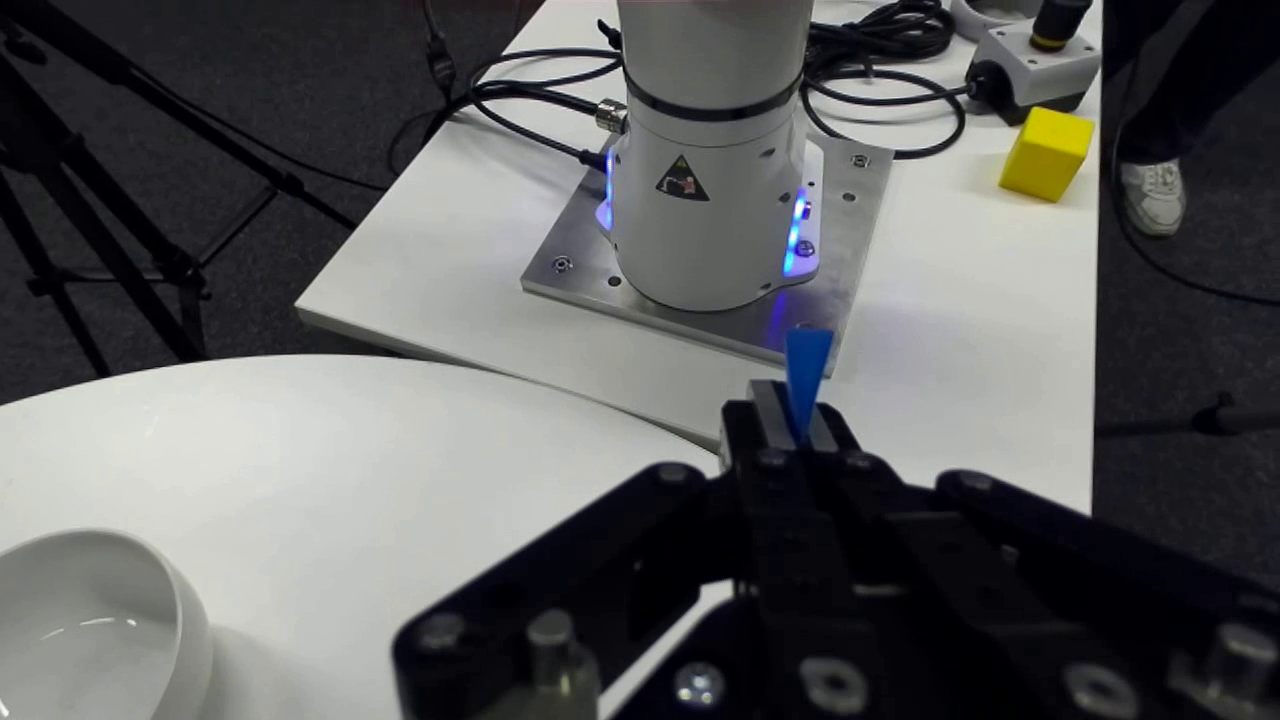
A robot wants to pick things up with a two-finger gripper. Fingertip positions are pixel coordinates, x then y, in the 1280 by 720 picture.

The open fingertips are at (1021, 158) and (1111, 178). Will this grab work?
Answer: No

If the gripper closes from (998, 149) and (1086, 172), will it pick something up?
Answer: Yes

